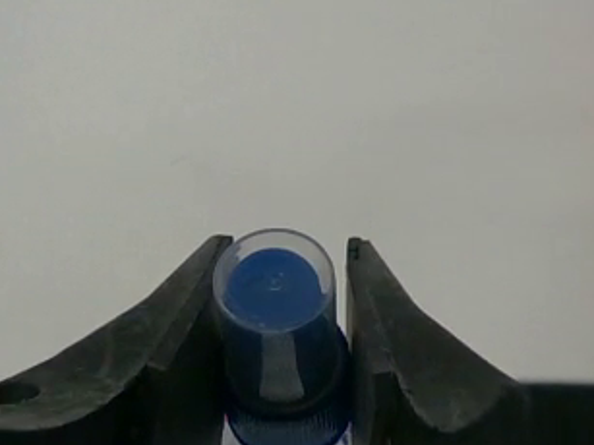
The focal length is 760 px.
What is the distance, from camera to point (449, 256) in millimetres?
357

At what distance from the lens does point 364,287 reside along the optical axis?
0.114 meters

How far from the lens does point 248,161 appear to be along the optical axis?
41.8 cm

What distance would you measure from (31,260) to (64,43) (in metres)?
0.162

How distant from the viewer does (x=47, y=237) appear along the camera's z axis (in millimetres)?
438

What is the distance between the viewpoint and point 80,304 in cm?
41.1

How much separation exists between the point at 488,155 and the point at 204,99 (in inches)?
6.78

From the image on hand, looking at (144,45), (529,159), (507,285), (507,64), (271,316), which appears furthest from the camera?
(144,45)

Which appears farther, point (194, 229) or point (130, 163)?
point (130, 163)

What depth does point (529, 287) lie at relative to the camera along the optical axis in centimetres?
33.9

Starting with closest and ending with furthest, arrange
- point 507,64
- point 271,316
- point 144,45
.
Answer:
point 271,316
point 507,64
point 144,45

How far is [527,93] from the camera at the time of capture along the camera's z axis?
1.257 ft

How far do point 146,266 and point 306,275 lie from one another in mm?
305

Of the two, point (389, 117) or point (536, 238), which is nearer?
point (536, 238)

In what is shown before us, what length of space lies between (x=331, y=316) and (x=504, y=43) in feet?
1.065

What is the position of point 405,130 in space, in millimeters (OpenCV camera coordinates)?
(57, -49, 396)

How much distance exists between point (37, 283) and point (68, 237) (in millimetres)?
30

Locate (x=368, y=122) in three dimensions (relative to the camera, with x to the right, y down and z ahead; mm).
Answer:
(38, -54, 405)

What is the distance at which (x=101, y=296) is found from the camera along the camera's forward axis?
0.408m

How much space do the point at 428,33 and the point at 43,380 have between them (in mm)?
373

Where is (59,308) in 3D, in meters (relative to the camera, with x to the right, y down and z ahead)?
(-0.127, 0.045, 0.414)

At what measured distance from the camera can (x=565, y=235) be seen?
0.344 meters
